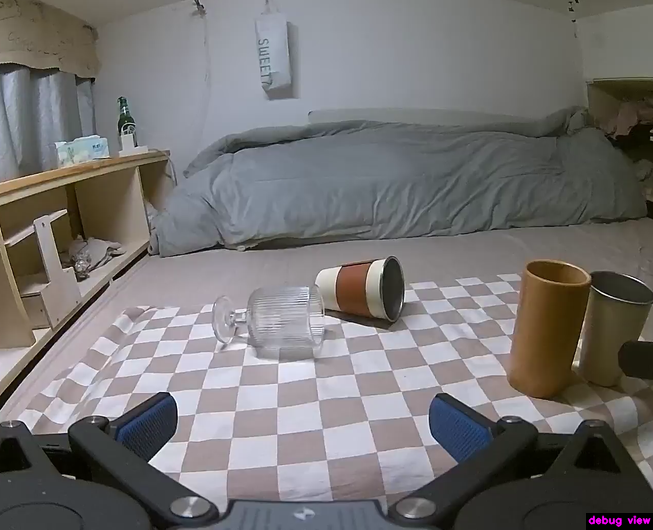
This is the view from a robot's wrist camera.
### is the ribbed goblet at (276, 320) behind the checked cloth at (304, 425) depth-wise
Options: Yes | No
Yes

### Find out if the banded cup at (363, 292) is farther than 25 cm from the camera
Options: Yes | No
Yes

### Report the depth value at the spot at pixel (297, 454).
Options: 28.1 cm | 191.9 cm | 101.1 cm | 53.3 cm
28.1 cm

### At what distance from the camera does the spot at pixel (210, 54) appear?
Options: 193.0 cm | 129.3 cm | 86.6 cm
129.3 cm

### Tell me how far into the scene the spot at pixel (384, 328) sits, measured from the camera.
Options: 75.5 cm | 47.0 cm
47.0 cm

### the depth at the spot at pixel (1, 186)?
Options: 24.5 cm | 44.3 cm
44.3 cm

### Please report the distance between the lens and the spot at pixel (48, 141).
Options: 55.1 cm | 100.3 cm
100.3 cm

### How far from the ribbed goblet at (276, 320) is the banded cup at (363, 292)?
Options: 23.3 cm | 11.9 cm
11.9 cm

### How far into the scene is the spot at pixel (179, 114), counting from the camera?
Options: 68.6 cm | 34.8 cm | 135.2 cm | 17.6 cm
135.2 cm

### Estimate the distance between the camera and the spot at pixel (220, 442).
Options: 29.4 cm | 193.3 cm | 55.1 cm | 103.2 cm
29.4 cm

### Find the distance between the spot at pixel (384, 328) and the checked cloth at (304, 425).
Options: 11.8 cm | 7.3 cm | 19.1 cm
19.1 cm

